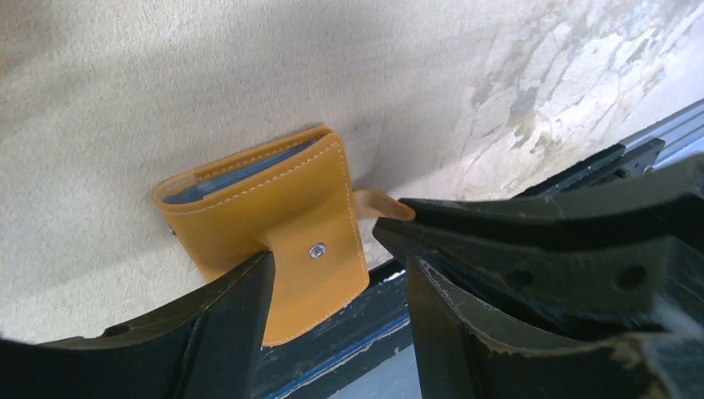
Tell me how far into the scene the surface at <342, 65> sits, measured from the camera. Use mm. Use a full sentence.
Judging by eye, the surface at <342, 65> is 145 millimetres from the camera.
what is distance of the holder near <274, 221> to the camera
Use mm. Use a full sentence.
The holder near <274, 221> appears at a camera distance of 142 millimetres.
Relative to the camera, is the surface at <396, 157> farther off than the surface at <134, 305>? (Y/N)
Y
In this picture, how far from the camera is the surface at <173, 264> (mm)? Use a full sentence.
From the viewpoint of this photo, the surface at <173, 264> is 155 millimetres away.
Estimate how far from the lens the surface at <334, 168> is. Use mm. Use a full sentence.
In camera coordinates, the surface at <334, 168> has a depth of 147 millimetres.
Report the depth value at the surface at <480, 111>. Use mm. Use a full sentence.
Looking through the camera, the surface at <480, 111> is about 209 millimetres away.
